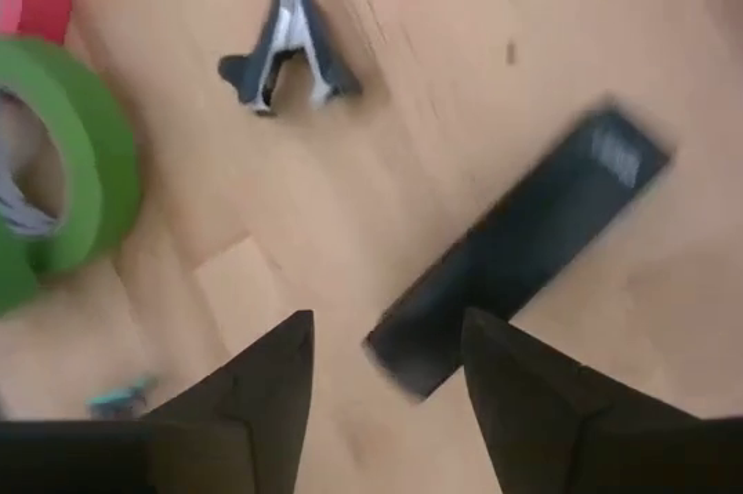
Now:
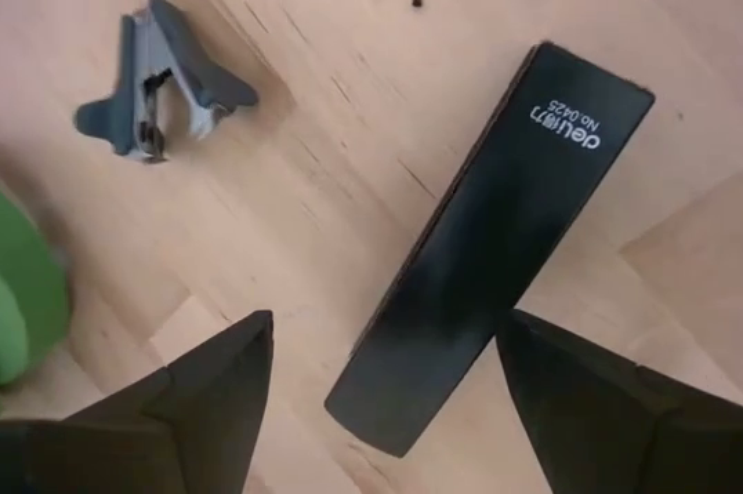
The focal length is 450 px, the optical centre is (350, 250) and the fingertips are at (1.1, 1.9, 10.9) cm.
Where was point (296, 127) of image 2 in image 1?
[385, 120]
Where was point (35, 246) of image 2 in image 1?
[129, 160]
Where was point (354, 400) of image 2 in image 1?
[385, 350]
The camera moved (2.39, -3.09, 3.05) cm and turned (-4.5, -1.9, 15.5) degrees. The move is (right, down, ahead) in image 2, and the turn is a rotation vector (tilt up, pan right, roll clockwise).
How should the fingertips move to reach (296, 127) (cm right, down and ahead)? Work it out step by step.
Same point in image 1: (385, 120)
Lens distortion: small
Corrected for the turn = (385, 120) rotated by (4.5, 1.9, -15.5) degrees = (359, 74)
Disparity in x = 359 - 296 = 63 px
Pixels from centre = 359 - 350 = 9 px
Depth = (focal length * move right - pixels from centre * move ahead) / disparity = (450 * 2.39 - 9 * 3.05) / 63 = (1075.5 - 27.45) / 63 = 1048.05 / 63 = 16.6 cm
Right of the camera = (x - centre x) * depth / focal length = (296 - 350) * 16.6 / 450 = -2.0 cm
Down from the camera = (y - centre y) * depth / focal length = (127 - 250) * 16.6 / 450 = -4.5 cm
From the fingertips = (right, down, depth) - fingertips = (-2.0, -4.5, 16.6) - (1.1, 1.9, 10.9) = (-3.1, -6.4, 5.7) cm
If I closed now, would that point be between the fingertips? no
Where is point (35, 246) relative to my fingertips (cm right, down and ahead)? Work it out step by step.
Same point in image 1: (129, 160)
Lens distortion: small
Corrected for the turn = (129, 160) rotated by (4.5, 1.9, -15.5) degrees = (124, 186)
Disparity in x = 124 - 35 = 89 px
Pixels from centre = 124 - 350 = -226 px
Depth = (focal length * move right - pixels from centre * move ahead) / disparity = (450 * 2.39 - (-226) * 3.05) / 89 = (1075.5 - (-689.3)) / 89 = 1764.8 / 89 = 19.8 cm
Right of the camera: about -14.0 cm
Down from the camera: about -0.2 cm
From the fingertips = (right, down, depth) - fingertips = (-14.0, -0.2, 19.8) - (1.1, 1.9, 10.9) = (-15.1, -2.1, 8.9) cm
If I closed now, would that point be between the fingertips? no
